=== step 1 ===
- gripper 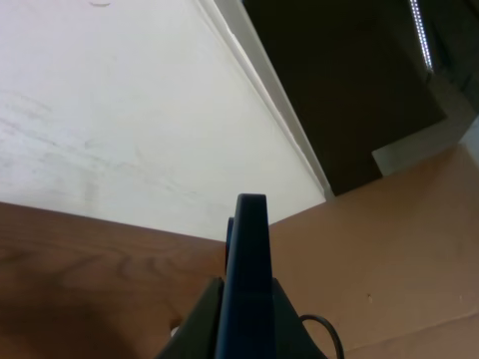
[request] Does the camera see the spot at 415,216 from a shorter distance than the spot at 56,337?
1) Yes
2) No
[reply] 2
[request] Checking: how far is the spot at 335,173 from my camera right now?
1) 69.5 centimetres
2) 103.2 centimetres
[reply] 2
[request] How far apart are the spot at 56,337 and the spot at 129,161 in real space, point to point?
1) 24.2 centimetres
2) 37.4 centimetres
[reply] 1
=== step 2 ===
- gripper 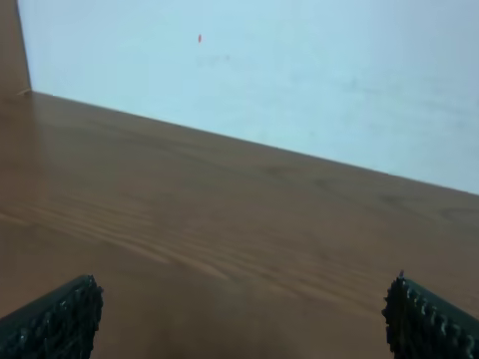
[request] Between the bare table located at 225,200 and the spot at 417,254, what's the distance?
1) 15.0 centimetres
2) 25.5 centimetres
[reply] 2
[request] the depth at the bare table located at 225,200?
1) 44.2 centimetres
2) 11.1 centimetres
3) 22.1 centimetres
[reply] 1
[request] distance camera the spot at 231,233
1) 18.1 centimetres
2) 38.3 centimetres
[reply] 2
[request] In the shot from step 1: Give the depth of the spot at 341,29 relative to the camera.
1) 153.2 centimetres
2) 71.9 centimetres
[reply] 2
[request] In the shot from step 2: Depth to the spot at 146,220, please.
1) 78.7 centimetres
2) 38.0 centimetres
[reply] 2
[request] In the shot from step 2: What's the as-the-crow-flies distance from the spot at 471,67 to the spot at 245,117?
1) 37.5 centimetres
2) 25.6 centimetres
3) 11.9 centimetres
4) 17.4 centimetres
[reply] 1
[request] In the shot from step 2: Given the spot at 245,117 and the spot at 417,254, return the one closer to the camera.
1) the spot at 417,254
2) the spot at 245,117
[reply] 1
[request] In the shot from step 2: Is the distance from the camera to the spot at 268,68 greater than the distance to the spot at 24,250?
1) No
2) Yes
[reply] 2
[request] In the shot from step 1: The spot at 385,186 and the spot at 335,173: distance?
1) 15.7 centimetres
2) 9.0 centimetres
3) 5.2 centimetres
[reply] 1
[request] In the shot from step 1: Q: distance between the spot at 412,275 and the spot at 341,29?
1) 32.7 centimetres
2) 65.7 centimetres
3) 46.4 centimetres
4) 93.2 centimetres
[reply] 2
